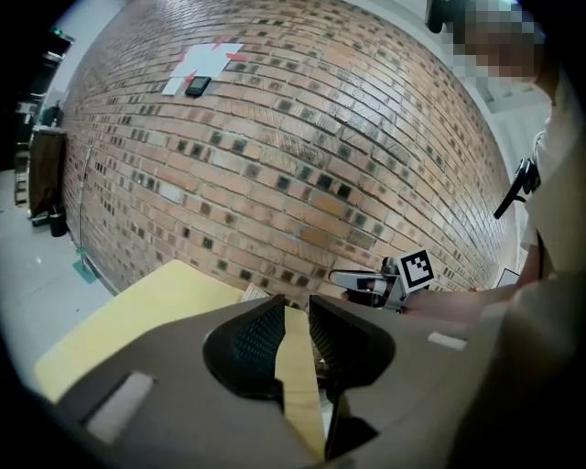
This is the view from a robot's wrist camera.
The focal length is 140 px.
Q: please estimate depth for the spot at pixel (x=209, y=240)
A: 46.4 cm
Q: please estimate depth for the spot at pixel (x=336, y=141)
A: 39.8 cm
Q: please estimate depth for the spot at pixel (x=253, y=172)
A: 41.5 cm
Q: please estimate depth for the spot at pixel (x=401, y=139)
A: 39.4 cm
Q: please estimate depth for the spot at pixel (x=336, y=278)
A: 25.8 cm
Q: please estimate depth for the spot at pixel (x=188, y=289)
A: 38.5 cm
